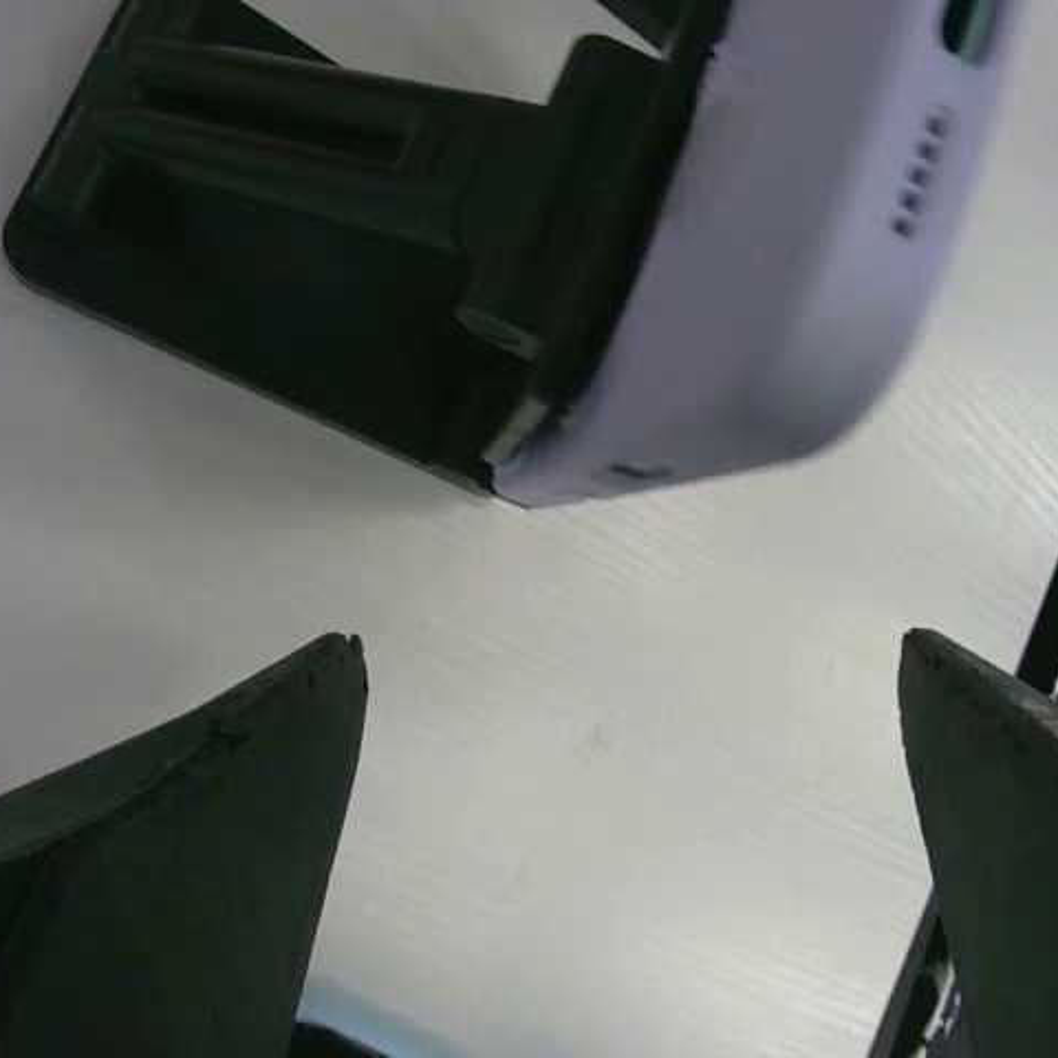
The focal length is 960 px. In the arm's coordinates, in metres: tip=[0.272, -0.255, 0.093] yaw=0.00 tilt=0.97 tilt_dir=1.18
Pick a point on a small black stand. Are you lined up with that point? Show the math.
Small black stand: pixel (355, 214)
Going straight down, the gripper lands at: (457, 607)
Error right in the image ≈ -0.037 m
Error up in the image ≈ 0.068 m
Image right, in the arm's axes = (cos(yaw), sin(yaw)) = (cos(0.00), sin(0.00)) = (1.000, 0.000)
Image up, in the arm's axes = (-sin(yaw), cos(yaw)) = (0.000, 1.000)
Move = error right × image right + error up × image up = -0.037 × (1.000, 0.000) + 0.068 × (0.000, 1.000) = (-0.037, 0.068) m
Goal = tip + move = (0.272, -0.255) + (-0.037, 0.068) = (0.235, -0.187) m
Length of the move = √((-0.037)² + 0.068²) = 0.077 m
Lined up (within 0.02 m)? 0.077 ≥ 0.02, so no
